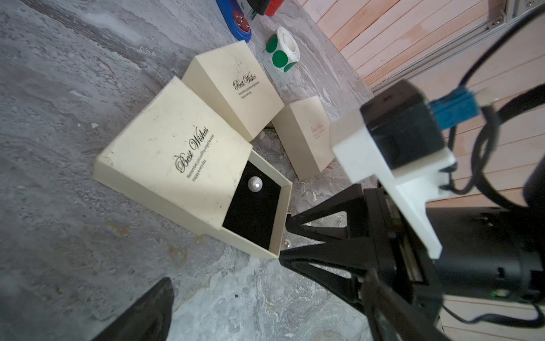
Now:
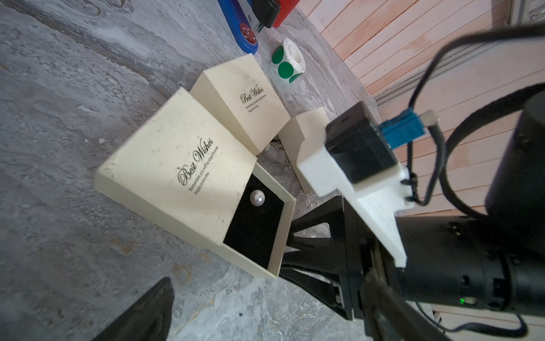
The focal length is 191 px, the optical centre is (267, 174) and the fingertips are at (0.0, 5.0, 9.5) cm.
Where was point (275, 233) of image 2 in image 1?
[274, 217]
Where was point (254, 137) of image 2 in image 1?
[247, 124]
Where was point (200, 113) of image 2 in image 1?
[195, 102]
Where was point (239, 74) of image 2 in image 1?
[232, 60]
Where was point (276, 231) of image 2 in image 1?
[274, 215]
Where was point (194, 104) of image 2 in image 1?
[189, 93]
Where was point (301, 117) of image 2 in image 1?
[295, 105]
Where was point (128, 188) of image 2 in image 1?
[128, 176]
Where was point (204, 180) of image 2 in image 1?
[201, 167]
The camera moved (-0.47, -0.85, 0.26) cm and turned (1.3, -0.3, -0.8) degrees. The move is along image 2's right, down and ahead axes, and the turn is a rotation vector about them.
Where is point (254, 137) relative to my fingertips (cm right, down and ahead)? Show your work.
Match in image 1: (247, 124)
Lens distortion: small, but non-square pixels can throw off triangulation
Estimated depth: about 17.4 cm
Right of the camera: about -1.2 cm
Down from the camera: about -3.1 cm
From the fingertips = (right, down, depth) - fingertips = (-1.2, -3.1, 17.4) - (0.0, 5.0, 9.5) = (-1.2, -8.1, 7.9) cm
Between the fingers? no
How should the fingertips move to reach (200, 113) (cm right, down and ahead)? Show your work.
Match in image 1: (195, 102)
Lens distortion: small, but non-square pixels can throw off triangulation
Estimated depth: about 14.3 cm
Right of the camera: about -5.0 cm
Down from the camera: about -4.3 cm
From the fingertips = (right, down, depth) - fingertips = (-5.0, -4.3, 14.3) - (0.0, 5.0, 9.5) = (-5.0, -9.3, 4.8) cm
Between the fingers? no
